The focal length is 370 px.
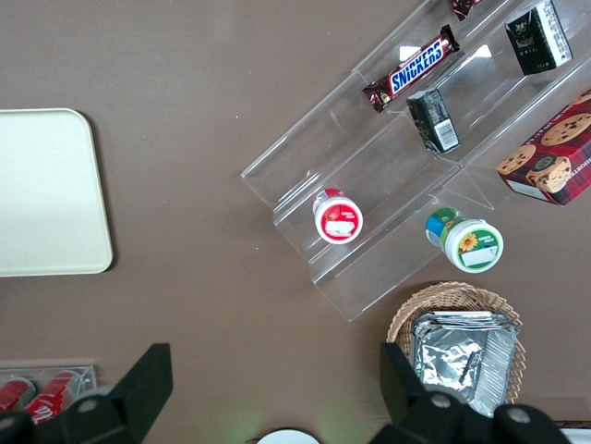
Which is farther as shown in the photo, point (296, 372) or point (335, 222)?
point (296, 372)

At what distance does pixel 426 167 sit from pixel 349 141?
0.127 meters

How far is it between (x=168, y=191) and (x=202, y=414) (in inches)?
16.38

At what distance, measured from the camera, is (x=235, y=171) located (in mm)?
558

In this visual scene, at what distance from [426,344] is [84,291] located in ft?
1.834

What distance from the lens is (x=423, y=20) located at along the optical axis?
1.661ft

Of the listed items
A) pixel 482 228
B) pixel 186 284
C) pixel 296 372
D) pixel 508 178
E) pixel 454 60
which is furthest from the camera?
pixel 296 372

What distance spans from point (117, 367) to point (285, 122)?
1.708 feet

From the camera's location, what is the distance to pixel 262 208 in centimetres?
57.6

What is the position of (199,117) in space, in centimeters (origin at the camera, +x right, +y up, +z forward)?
(-14.9, 14.9, 53.4)

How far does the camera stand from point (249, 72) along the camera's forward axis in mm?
520

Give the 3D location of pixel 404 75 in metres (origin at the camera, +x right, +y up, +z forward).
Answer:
(0.125, 0.173, 0.444)

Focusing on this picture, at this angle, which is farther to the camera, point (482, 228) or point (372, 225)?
point (372, 225)

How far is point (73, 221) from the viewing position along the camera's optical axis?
570 millimetres

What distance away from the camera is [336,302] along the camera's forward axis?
0.593 meters

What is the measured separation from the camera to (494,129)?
1.758ft

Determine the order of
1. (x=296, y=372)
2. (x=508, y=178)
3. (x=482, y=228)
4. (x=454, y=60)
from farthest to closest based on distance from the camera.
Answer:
1. (x=296, y=372)
2. (x=454, y=60)
3. (x=508, y=178)
4. (x=482, y=228)

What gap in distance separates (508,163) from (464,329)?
0.927 feet

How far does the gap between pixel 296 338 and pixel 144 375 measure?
0.542m

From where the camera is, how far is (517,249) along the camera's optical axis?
1.989 feet

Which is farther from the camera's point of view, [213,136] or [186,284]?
[186,284]

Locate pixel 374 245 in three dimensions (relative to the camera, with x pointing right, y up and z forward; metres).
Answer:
(0.108, -0.039, 0.540)

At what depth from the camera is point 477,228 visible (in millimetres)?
351
